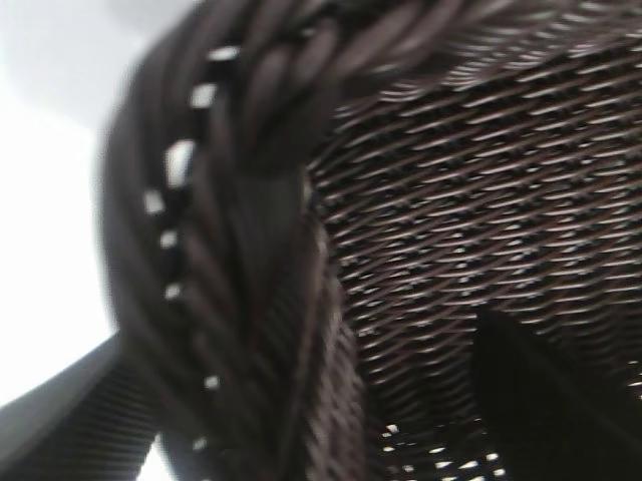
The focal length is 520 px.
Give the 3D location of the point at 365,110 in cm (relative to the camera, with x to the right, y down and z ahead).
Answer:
(1.2, -3.6, 15.8)

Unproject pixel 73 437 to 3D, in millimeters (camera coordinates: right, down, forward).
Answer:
(-34, 28, 70)

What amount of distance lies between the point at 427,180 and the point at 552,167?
41 mm

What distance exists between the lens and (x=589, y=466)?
0.08 meters

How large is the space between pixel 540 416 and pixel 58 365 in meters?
0.16

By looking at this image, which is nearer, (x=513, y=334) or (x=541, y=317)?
(x=513, y=334)

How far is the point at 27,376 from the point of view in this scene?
7.24 inches

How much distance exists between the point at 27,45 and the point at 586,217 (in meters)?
0.19

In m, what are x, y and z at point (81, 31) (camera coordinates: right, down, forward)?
(-0.076, -0.061, 0.163)

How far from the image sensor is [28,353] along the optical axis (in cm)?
18.2

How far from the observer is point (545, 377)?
9.6cm

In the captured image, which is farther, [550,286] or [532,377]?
[550,286]

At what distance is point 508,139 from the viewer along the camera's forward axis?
16.6cm

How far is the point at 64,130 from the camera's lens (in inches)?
6.62

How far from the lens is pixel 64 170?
6.73 inches

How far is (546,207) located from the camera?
0.17m

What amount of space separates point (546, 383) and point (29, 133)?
16.3 centimetres

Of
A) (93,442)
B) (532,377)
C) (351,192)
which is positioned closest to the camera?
(93,442)

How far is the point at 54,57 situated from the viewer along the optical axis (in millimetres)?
163

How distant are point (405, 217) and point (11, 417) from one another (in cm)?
12.2

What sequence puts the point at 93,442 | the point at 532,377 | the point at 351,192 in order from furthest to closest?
the point at 351,192, the point at 532,377, the point at 93,442

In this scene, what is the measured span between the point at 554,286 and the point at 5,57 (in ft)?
0.63
